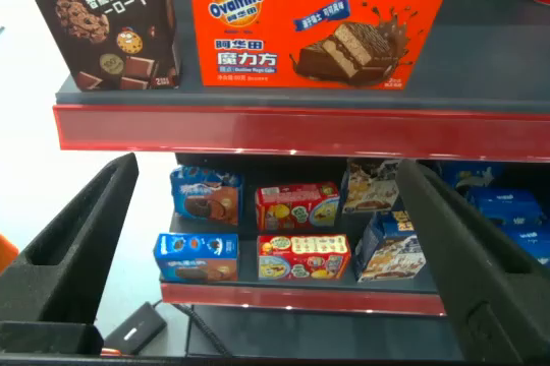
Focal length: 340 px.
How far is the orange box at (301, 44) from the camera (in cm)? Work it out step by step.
Real span ≈ 16.9 cm
Endpoints: (198, 44), (422, 44)
Span in the image = 422 − 198 = 224 px
Depth = focal length × real span ÷ span in the image = 340 × 16.9 ÷ 224 = 25.7 cm
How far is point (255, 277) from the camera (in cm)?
59.2
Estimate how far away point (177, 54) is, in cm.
28.2
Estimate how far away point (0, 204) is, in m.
1.344
